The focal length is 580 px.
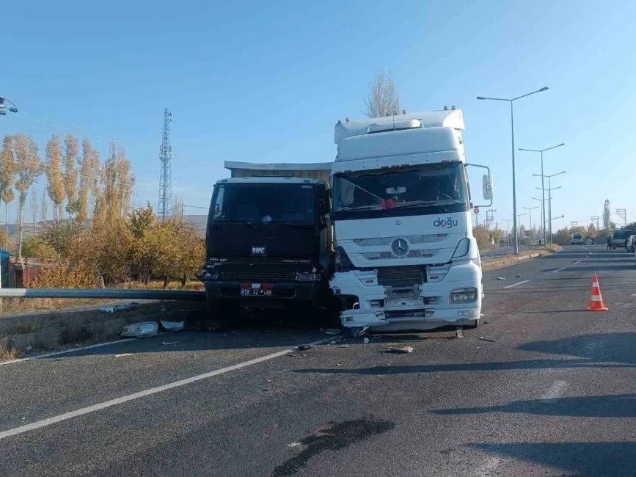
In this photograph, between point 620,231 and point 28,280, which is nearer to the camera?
point 28,280

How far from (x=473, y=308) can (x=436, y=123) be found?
315cm

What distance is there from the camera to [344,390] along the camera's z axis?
6.05 metres

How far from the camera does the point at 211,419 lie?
5.14 meters

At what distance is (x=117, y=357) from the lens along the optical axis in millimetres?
7927

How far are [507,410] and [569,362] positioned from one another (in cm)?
240

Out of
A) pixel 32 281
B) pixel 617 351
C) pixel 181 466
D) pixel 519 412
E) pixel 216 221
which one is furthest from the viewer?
pixel 32 281

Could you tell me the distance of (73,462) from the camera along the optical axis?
13.7ft

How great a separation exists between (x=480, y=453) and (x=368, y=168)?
547 cm

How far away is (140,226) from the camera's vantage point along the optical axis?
92.3 ft

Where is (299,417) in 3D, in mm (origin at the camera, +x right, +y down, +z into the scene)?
(-164, 1601, 5174)

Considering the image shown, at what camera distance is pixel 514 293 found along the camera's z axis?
17.1m

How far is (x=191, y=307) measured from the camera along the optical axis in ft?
39.7

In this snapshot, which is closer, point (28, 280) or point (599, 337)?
point (599, 337)

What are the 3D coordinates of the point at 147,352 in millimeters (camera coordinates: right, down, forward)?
(-2450, 1642, 8300)

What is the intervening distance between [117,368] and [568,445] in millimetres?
5182

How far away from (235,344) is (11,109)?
29.3m

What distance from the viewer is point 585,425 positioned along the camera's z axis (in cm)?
489

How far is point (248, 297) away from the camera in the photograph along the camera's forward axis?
31.3 feet

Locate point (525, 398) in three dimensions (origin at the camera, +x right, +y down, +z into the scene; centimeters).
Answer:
(202, 156, 569)

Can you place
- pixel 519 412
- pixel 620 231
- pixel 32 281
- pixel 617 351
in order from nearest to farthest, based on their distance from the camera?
pixel 519 412 < pixel 617 351 < pixel 32 281 < pixel 620 231

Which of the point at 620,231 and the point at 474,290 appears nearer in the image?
the point at 474,290

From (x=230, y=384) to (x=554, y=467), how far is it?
3.48 metres
